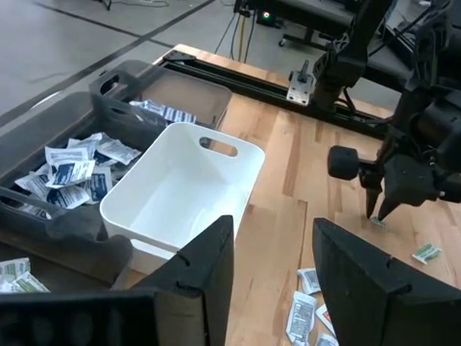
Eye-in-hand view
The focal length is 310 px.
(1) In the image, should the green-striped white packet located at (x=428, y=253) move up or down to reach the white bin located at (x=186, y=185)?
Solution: Up.
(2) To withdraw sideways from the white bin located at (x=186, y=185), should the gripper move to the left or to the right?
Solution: Right.
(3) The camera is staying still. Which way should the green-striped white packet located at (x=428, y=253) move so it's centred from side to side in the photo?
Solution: Left.
